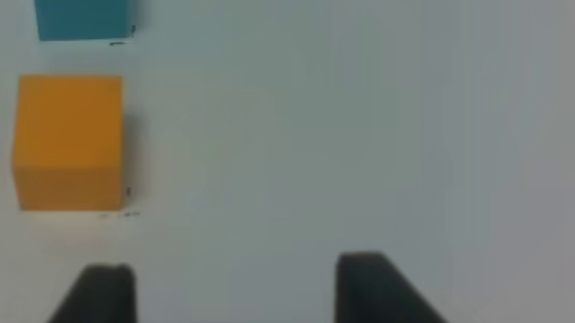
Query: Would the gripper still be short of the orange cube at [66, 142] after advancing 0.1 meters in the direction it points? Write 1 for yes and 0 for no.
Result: 1
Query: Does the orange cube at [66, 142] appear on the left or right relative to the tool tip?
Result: left
